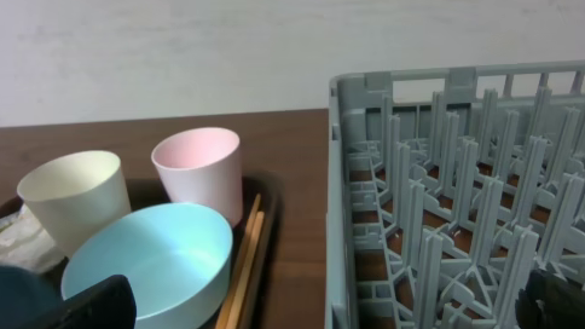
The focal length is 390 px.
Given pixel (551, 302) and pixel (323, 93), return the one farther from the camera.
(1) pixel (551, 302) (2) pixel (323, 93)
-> (2)
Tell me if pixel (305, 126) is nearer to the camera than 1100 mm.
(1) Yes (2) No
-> (1)
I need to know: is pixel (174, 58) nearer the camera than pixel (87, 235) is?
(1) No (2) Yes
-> (1)
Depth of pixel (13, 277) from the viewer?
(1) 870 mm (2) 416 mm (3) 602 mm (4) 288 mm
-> (4)
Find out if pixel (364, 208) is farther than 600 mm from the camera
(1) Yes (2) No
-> (2)
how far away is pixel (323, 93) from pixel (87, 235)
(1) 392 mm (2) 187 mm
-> (1)
